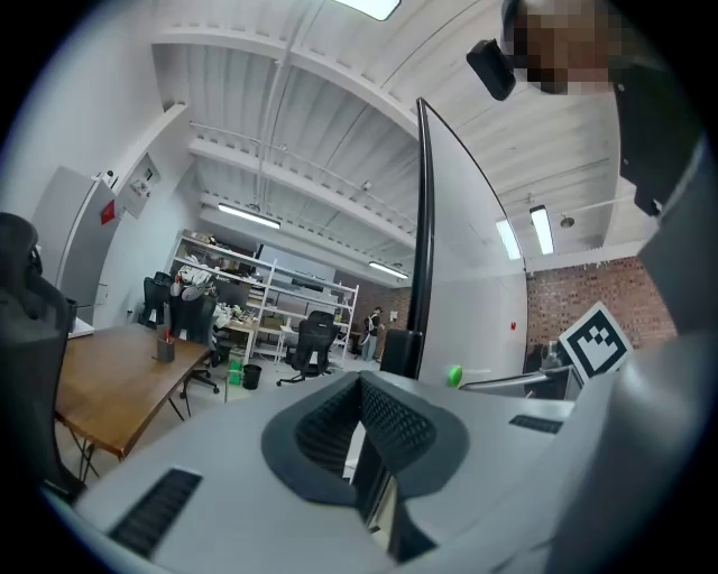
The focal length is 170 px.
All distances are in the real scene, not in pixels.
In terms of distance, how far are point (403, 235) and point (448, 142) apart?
142.74 inches

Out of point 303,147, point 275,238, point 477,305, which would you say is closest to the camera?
point 477,305

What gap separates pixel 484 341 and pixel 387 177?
278.4 cm

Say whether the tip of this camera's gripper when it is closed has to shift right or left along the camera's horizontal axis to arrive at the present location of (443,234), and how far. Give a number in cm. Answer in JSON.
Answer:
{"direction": "right", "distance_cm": 13.1}

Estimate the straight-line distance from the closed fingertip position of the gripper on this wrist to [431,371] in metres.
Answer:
0.155

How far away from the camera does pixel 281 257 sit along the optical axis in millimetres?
5439

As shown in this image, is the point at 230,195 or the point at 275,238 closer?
the point at 230,195

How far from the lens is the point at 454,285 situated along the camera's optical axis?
0.873 feet

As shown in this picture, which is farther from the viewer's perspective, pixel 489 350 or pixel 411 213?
pixel 411 213

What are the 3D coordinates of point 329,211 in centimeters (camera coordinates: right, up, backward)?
(-73.0, 172.9, -369.6)

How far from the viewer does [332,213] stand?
147.55 inches

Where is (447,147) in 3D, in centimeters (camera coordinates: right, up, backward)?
(23.6, 38.0, -35.7)

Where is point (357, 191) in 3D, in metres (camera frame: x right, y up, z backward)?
(-0.065, 1.738, -2.860)

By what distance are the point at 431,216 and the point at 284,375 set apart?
12.413ft

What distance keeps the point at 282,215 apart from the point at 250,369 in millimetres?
3710

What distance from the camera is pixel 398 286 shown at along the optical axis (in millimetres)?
5970

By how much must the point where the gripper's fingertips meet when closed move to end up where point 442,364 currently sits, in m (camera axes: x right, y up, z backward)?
(0.118, -0.069, -0.122)

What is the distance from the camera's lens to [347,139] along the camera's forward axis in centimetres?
184.0

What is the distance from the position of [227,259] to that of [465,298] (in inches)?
198.69

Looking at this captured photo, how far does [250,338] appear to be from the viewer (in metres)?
2.511

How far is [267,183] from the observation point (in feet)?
9.386

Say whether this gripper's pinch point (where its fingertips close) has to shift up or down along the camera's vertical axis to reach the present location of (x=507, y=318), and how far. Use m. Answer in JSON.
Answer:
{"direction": "down", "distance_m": 0.069}

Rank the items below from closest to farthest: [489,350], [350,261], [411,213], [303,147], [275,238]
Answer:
[489,350] → [303,147] → [411,213] → [275,238] → [350,261]

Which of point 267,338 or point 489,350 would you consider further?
point 267,338

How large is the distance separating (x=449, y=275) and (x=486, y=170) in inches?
108.20

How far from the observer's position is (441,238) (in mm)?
256

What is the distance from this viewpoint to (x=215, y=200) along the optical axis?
330.1 cm
